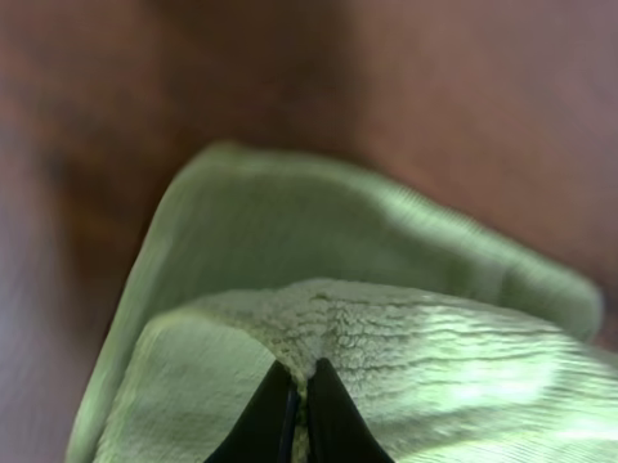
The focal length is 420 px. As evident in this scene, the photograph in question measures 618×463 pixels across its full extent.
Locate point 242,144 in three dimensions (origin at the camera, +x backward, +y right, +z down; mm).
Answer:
(-149, -24, -31)

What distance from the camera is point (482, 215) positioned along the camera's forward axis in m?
0.228

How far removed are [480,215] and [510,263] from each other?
43mm

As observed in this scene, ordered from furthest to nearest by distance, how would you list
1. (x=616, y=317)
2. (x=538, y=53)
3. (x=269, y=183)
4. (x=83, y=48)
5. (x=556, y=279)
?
(x=616, y=317), (x=556, y=279), (x=538, y=53), (x=269, y=183), (x=83, y=48)

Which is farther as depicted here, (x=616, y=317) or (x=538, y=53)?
(x=616, y=317)

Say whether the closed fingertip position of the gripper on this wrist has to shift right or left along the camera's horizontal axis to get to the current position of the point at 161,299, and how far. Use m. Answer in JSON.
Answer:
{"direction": "left", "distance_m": 0.046}

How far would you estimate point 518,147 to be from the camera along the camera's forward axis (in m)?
0.238

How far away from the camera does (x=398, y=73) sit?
0.183 metres

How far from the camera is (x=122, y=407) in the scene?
138 millimetres

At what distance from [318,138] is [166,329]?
9.1 centimetres

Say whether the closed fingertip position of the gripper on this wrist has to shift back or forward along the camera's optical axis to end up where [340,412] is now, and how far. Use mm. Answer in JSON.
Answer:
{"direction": "back", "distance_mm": 28}

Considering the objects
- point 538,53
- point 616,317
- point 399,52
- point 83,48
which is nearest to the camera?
point 83,48

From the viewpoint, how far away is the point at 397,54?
18.1 cm

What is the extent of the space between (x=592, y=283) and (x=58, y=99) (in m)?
0.352

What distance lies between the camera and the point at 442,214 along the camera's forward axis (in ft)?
0.686

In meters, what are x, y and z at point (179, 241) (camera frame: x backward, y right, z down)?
(-0.139, -0.044, 0.003)

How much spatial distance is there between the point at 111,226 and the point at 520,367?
182 millimetres

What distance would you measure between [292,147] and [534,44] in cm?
16.7

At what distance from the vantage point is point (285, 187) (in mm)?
158

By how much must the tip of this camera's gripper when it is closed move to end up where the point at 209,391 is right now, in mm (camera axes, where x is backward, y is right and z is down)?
(-55, -33, 24)

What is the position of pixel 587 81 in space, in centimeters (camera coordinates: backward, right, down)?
(-26.8, 17.8, -9.6)

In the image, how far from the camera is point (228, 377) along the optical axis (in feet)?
0.499

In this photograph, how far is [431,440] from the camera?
0.607ft

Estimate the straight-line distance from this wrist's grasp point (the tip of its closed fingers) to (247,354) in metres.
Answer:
0.062

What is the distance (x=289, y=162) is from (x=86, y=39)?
0.075 m

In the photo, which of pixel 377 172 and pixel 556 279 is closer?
pixel 377 172
